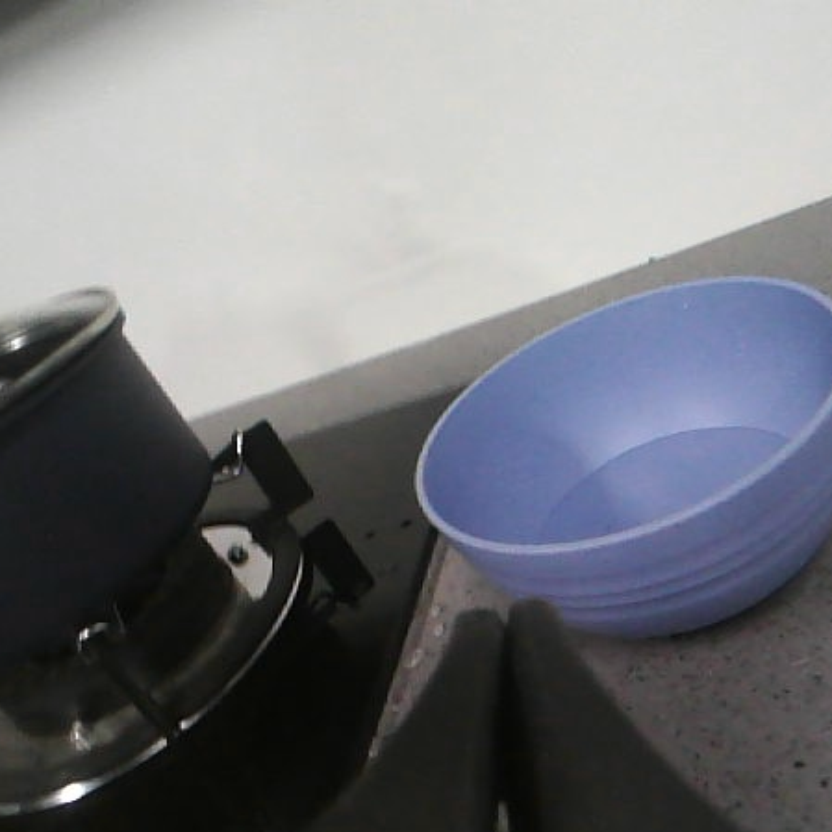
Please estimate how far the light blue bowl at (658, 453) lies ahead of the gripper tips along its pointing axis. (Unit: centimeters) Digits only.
23.0
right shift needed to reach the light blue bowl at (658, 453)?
Yes
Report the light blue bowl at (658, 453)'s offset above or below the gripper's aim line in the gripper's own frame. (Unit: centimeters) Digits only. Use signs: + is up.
-6.4
